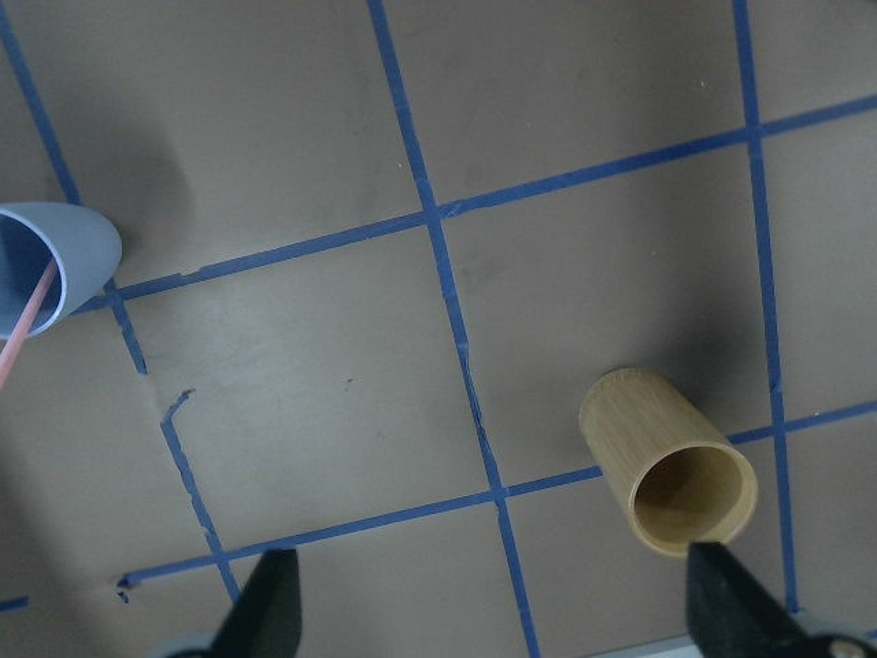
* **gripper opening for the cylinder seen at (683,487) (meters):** 0.087
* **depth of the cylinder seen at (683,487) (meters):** 0.465
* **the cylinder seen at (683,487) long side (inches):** 5.9
